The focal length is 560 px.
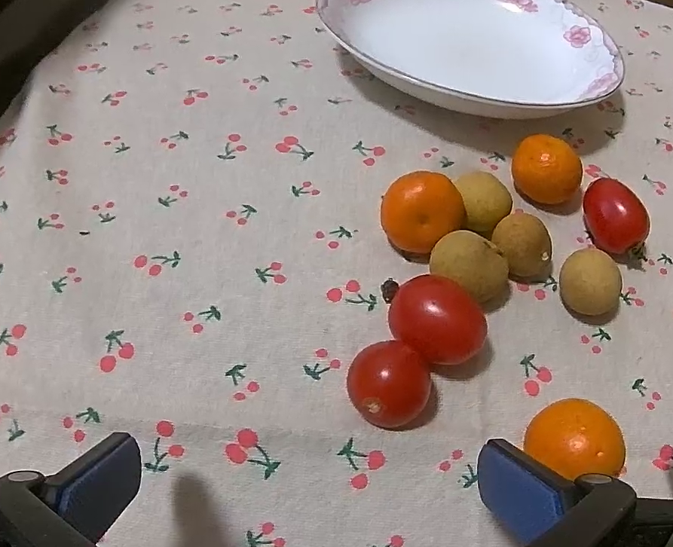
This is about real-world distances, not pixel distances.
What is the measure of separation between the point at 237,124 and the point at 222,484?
180mm

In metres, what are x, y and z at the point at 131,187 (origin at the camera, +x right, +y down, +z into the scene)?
(-0.095, -0.041, 0.250)

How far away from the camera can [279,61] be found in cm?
31.7

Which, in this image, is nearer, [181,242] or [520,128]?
[181,242]

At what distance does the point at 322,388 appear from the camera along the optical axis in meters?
0.198

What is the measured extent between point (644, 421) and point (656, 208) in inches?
4.92

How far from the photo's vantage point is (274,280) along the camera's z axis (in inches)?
8.84

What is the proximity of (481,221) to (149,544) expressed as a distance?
17.8 centimetres

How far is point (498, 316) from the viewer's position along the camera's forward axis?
219 millimetres

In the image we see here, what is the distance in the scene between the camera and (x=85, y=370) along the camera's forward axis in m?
0.193

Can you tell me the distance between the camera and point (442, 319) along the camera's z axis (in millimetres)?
188

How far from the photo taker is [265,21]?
1.151ft

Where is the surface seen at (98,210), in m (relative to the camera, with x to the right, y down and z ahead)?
(-0.108, -0.030, 0.240)

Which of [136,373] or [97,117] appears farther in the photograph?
[97,117]

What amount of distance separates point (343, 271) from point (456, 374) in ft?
0.202

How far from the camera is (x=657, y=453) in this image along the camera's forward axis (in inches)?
7.28

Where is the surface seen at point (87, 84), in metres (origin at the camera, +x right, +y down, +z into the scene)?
(-0.144, -0.114, 0.297)

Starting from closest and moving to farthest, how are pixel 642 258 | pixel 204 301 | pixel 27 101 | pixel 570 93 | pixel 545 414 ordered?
1. pixel 545 414
2. pixel 204 301
3. pixel 642 258
4. pixel 27 101
5. pixel 570 93

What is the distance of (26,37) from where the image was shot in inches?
11.55

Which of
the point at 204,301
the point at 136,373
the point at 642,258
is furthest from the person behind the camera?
the point at 642,258

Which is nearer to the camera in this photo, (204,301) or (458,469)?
(458,469)

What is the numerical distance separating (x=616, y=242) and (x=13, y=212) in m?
0.275

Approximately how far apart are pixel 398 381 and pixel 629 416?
99 mm
